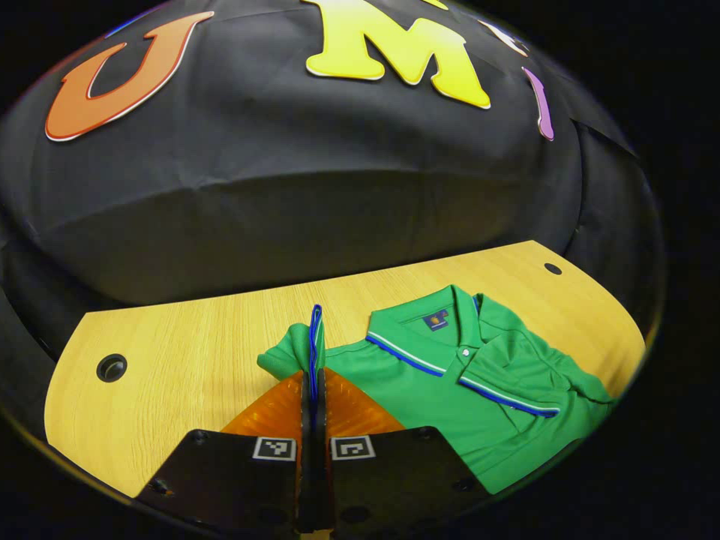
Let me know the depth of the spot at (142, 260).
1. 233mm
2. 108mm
1
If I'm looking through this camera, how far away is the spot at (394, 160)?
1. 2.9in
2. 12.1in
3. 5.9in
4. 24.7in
2
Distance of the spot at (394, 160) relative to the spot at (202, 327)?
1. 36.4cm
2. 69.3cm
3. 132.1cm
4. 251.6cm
1
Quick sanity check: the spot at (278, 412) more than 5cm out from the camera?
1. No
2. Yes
2
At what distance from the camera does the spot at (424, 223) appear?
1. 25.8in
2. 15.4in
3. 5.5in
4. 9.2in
2
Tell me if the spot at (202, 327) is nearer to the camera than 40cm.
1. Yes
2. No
1
